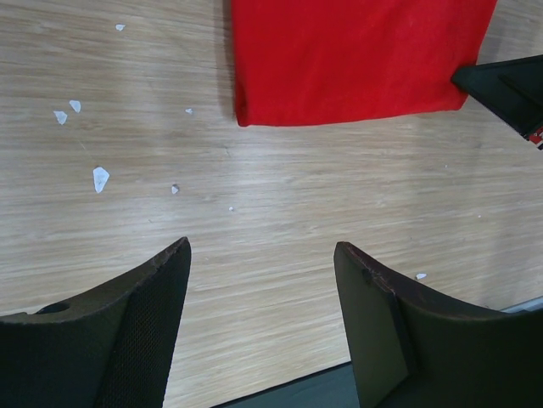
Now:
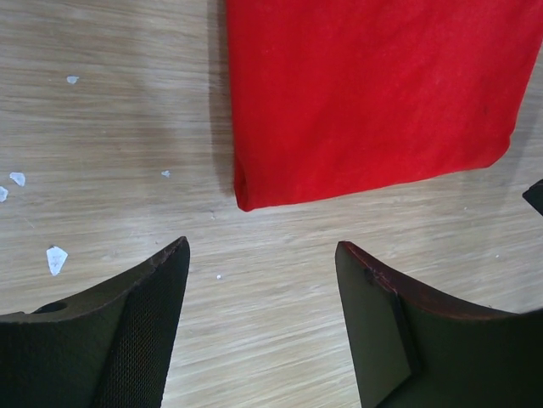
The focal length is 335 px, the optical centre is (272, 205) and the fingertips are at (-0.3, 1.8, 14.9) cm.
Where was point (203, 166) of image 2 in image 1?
[218, 106]
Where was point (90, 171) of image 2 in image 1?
[130, 104]
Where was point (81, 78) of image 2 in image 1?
[127, 26]
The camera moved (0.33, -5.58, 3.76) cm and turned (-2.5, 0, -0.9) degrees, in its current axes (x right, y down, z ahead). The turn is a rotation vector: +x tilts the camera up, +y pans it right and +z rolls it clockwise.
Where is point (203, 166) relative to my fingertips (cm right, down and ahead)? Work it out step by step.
Match in image 1: (218, 106)
Lens distortion: small
Corrected for the turn = (218, 106) rotated by (2.5, 0, 0.9) degrees = (219, 89)
Shift in y = 89 − 166 = -77 px
Pixels from centre = 89 − 205 = -116 px
Depth = (focal length × move down − pixels from centre × move ahead) ÷ shift = (335 × (-5.58) − (-116) × 3.76) ÷ (-77) = (-1869.3 − (-436.16)) ÷ (-77) = -1433.14 ÷ (-77) = 18.6 cm
Right of the camera = (x − centre x) × depth ÷ focal length = (203 − 272) × 18.6 ÷ 335 = -3.8 cm
Down from the camera = (y − centre y) × depth ÷ focal length = (166 − 205) × 18.6 ÷ 335 = -2.2 cm
From the fingertips = (right, down, depth) − fingertips = (-3.8, -2.2, 18.6) − (-0.3, 1.8, 14.9) = (-3.5, -4.0, 3.7) cm
Is that point where the fingertips would close? no
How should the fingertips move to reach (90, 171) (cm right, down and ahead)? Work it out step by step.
Match in image 1: (130, 104)
Lens distortion: small
Corrected for the turn = (130, 104) rotated by (2.5, 0, 0.9) degrees = (130, 86)
Shift in y = 86 − 171 = -85 px
Pixels from centre = 86 − 205 = -119 px
Depth = (focal length × move down − pixels from centre × move ahead) ÷ shift = (335 × (-5.58) − (-119) × 3.76) ÷ (-85) = (-1869.3 − (-447.44)) ÷ (-85) = -1421.86 ÷ (-85) = 16.7 cm
Right of the camera = (x − centre x) × depth ÷ focal length = (90 − 272) × 16.7 ÷ 335 = -9.1 cm
Down from the camera = (y − centre y) × depth ÷ focal length = (171 − 205) × 16.7 ÷ 335 = -1.7 cm
From the fingertips = (right, down, depth) − fingertips = (-9.1, -1.7, 16.7) − (-0.3, 1.8, 14.9) = (-8.8, -3.5, 1.8) cm
Is that point where the fingertips would close? no
